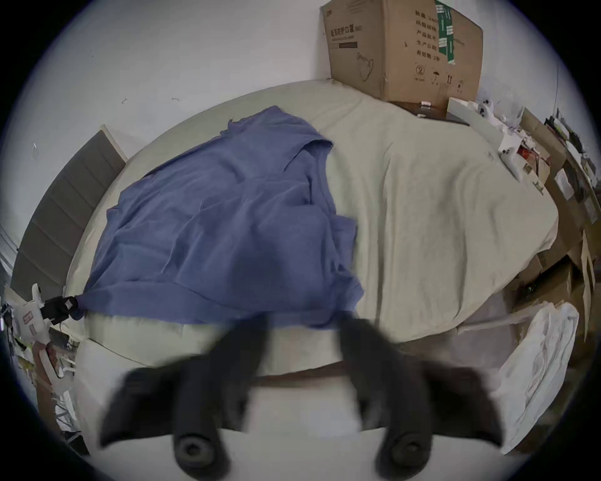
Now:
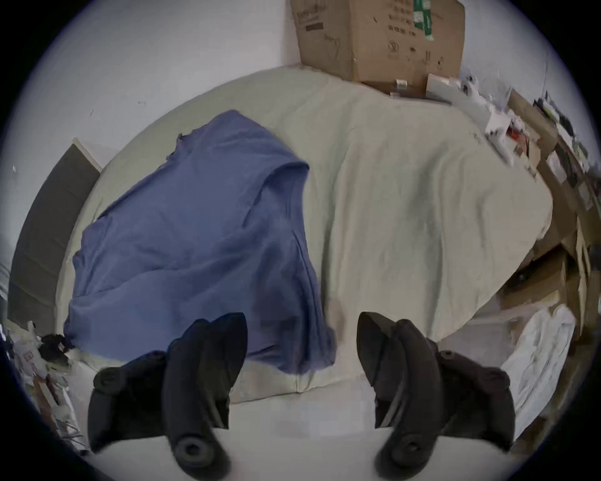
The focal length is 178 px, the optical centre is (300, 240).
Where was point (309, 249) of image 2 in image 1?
[368, 231]
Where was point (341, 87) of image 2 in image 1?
[374, 105]
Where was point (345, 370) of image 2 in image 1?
[399, 329]
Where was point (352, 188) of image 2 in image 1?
[396, 190]
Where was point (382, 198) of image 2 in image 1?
[419, 198]
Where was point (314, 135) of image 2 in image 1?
[360, 146]
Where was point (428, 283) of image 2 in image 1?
[456, 262]
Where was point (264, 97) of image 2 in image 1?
[305, 108]
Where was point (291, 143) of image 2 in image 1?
[341, 150]
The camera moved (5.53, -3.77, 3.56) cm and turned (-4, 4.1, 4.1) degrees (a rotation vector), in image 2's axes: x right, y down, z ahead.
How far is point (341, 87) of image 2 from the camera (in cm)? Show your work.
In image 1: (374, 105)
Lens distortion: too large to triangulate
Estimated depth ≈ 35.6 cm
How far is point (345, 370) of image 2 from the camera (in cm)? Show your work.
In image 1: (399, 329)
Lens distortion: too large to triangulate
Estimated depth ≈ 12.0 cm
